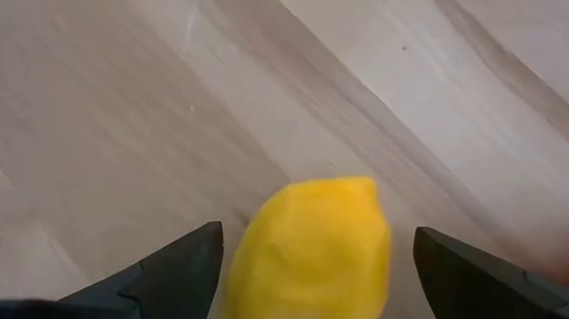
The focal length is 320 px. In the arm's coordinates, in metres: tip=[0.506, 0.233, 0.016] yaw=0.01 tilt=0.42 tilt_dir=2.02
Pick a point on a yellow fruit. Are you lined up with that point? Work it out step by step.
Yellow fruit: pixel (305, 264)
Where the gripper would land: (322, 235)
Offset right in the image ≈ -0.001 m
Offset up in the image ≈ -0.003 m
Image right, in the arm's axes = (cos(yaw), sin(yaw)) = (cos(0.01), sin(0.01)) = (1.000, 0.010)
Image up, in the arm's axes = (-sin(yaw), cos(yaw)) = (-0.010, 1.000)
Move = offset right × image right + offset up × image up = -0.001 × (1.000, 0.010) + (-0.003) × (-0.010, 1.000) = (-0.001, -0.003) m
Goal = tip + move = (0.506, 0.233) + (-0.001, -0.003) = (0.505, 0.230) m
Length of the move = √((-0.001)² + (-0.003)²) = 0.003 m
Lined up (within 0.02 m)? 0.003 < 0.02, so yes
